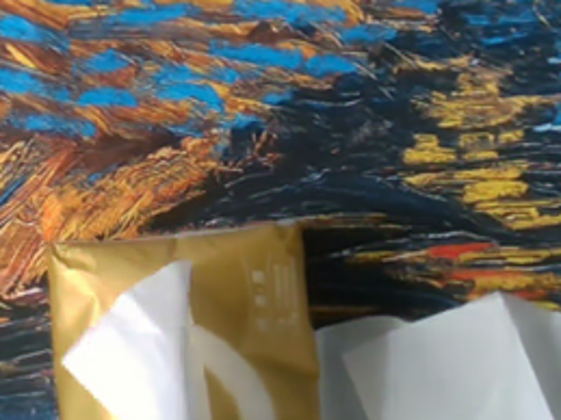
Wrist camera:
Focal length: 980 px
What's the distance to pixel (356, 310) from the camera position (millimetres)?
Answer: 376 mm.
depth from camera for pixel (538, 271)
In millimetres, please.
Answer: 379 mm.
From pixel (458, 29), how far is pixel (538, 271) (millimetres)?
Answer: 98 mm.
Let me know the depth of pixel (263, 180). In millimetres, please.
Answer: 378 mm.
